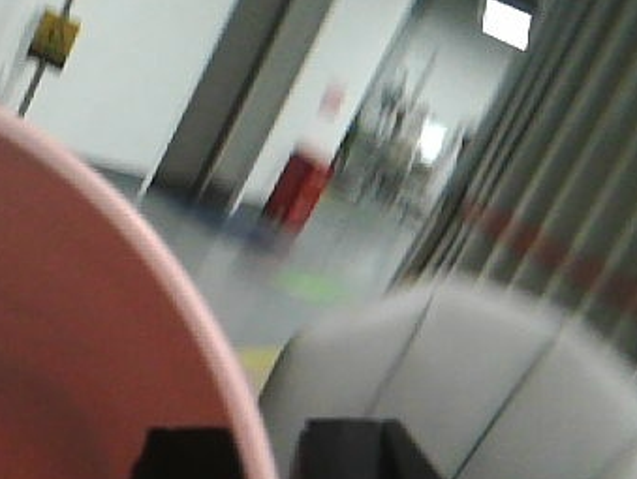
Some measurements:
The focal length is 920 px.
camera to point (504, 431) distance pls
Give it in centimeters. 106.9 cm
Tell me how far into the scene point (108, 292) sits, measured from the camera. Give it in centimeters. 13.1 cm
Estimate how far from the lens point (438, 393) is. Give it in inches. 42.5 in
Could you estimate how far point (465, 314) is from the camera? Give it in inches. 43.4 in
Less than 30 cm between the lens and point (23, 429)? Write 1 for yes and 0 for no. 1
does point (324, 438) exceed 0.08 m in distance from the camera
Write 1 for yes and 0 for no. 1
